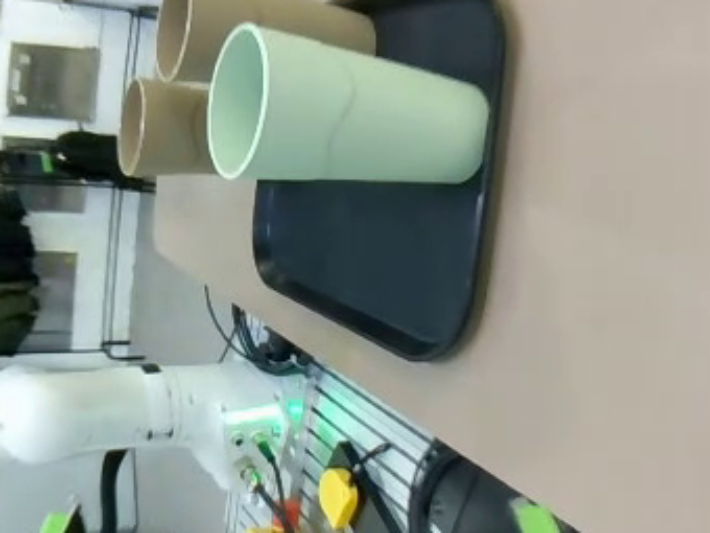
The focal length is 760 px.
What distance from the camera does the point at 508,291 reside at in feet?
1.490

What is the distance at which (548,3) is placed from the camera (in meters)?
0.428

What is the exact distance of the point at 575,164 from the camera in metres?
0.410

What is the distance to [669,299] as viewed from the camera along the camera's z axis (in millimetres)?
352

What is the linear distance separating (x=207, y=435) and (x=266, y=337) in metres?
0.161

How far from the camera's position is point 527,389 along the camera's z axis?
1.426 feet

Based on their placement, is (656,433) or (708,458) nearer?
(708,458)

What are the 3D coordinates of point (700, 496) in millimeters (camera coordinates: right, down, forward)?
(168, 106, 326)

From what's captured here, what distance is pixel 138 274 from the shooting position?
4412 mm

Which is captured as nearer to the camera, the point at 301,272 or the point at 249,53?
the point at 249,53

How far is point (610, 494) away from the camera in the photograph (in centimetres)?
37.4

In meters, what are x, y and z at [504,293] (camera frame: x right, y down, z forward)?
(0.092, 0.016, 0.459)

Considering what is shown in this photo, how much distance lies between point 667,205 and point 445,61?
0.211m

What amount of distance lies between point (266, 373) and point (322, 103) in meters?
0.665

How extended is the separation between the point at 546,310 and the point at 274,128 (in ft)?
0.601

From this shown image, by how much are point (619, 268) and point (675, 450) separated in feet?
0.321

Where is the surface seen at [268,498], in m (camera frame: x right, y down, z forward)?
(-0.108, 0.297, 0.934)

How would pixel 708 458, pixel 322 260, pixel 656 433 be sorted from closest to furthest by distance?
pixel 708 458
pixel 656 433
pixel 322 260

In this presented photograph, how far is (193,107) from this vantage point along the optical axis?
2.025ft

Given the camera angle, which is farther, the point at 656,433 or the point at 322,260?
the point at 322,260

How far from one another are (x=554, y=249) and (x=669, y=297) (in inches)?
3.36

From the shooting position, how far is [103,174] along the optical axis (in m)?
3.939

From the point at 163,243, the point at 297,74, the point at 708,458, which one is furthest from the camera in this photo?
the point at 163,243
